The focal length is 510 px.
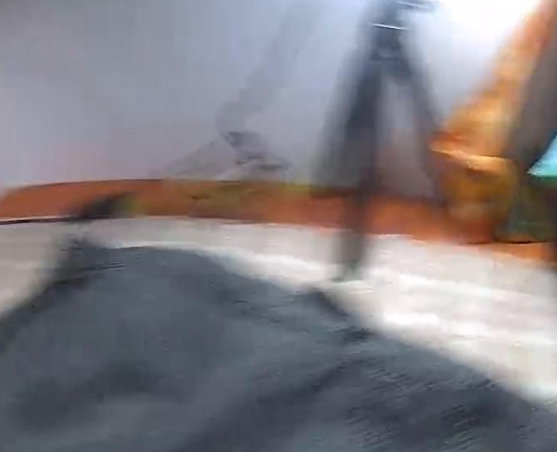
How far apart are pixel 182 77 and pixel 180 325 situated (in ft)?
0.91

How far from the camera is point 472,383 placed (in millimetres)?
203

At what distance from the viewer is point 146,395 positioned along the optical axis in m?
0.24

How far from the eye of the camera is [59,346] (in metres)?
0.28

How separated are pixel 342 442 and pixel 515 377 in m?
0.12

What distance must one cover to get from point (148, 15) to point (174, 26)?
3.3 cm

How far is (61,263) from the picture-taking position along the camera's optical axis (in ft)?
1.16

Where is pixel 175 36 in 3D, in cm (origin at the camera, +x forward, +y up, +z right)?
(44.2, 17.6, -10.1)

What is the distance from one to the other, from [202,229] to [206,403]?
0.701ft

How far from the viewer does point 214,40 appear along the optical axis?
1.404ft

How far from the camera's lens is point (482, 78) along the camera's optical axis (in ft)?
1.21

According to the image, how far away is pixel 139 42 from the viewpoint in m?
0.46

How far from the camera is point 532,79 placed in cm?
32.1

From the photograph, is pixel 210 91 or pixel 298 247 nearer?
pixel 298 247

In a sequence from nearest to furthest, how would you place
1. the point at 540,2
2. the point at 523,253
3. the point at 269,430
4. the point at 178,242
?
the point at 269,430 < the point at 540,2 < the point at 523,253 < the point at 178,242

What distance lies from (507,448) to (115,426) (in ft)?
0.59

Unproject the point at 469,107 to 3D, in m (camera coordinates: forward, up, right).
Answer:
(0.378, 0.099, 0.144)

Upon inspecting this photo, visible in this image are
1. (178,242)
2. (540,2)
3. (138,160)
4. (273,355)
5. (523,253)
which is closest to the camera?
(273,355)

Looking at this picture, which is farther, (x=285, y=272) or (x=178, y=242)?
(x=178, y=242)

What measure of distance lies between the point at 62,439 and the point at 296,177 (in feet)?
1.02

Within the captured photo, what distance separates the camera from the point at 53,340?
29.0cm

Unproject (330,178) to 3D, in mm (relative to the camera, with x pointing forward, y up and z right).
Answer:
(451, 42, 45)

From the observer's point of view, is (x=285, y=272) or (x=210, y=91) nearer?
(x=285, y=272)
